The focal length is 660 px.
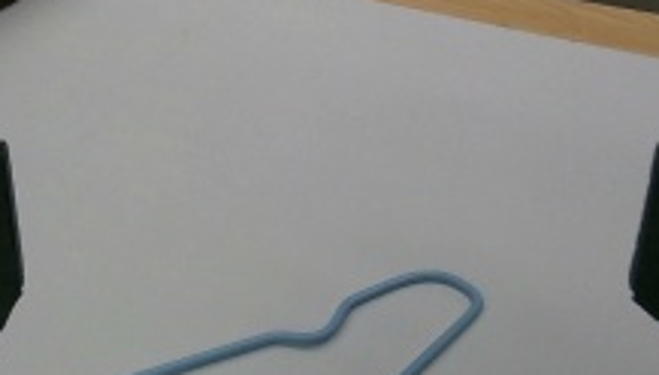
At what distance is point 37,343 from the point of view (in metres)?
0.276

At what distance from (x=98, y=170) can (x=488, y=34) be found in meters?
0.264

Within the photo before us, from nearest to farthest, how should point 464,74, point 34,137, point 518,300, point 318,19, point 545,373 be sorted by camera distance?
1. point 545,373
2. point 518,300
3. point 34,137
4. point 464,74
5. point 318,19

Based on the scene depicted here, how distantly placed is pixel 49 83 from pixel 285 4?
0.181 meters

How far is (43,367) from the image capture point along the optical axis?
267 mm

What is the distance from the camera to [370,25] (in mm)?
456

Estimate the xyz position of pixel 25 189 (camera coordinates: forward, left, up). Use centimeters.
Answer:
(34.6, 16.6, -0.1)

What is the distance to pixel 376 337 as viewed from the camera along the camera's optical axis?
0.274 meters

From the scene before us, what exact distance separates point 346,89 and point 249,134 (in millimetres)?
69

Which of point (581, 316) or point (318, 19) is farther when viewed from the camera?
point (318, 19)

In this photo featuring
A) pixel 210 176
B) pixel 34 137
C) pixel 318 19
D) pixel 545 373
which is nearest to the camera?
pixel 545 373

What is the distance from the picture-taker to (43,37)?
467 mm

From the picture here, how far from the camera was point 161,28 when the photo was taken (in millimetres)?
468

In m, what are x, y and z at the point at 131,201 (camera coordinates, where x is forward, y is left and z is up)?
(0.336, 0.103, -0.007)

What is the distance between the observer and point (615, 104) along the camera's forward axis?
38.0 centimetres

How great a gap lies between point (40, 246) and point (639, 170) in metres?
0.297

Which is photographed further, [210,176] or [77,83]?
[77,83]

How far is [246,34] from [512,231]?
238mm

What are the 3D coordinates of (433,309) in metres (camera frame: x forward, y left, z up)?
(0.283, -0.042, -0.050)

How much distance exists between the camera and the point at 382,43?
0.437 meters

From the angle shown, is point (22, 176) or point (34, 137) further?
point (34, 137)

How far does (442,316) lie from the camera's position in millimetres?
281

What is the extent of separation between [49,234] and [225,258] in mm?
93
